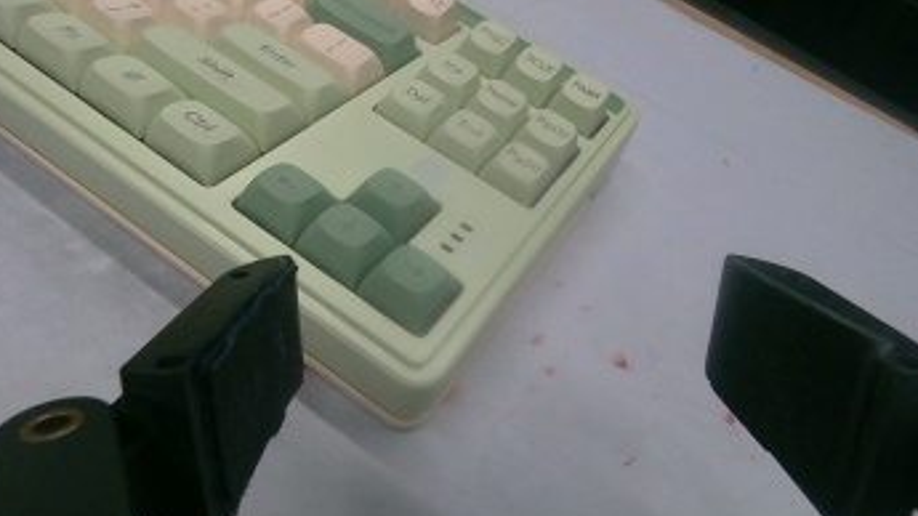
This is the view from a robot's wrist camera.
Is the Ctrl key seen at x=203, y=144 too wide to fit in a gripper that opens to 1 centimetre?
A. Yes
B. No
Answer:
A. Yes
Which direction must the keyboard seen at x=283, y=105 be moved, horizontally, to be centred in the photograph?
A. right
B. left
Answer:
A. right
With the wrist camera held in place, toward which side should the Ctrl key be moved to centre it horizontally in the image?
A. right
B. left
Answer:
A. right
